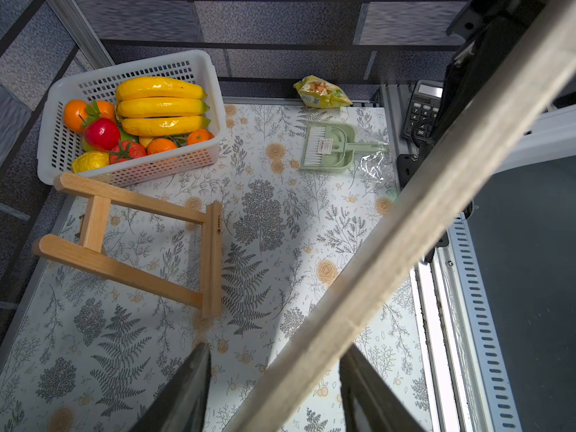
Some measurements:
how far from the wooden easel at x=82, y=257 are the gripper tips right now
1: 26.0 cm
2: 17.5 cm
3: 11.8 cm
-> 1
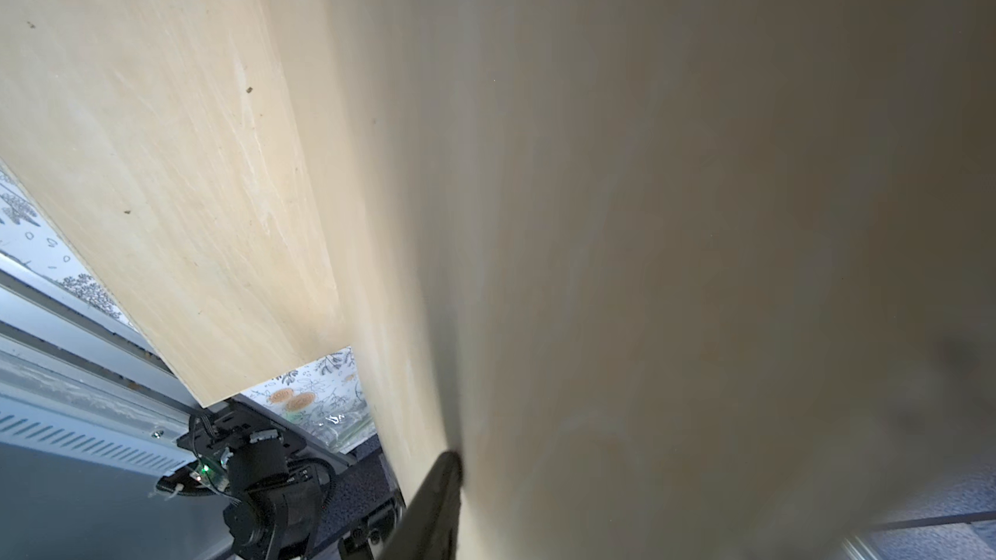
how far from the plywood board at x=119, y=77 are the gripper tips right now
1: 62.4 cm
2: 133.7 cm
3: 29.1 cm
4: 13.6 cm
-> 3
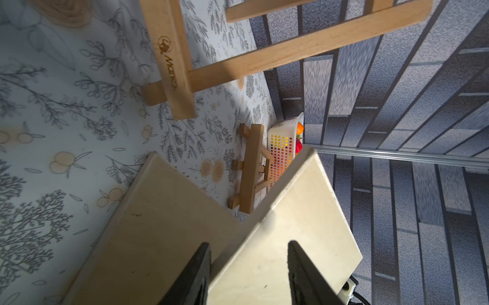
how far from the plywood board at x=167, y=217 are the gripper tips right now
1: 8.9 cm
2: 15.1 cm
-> 2
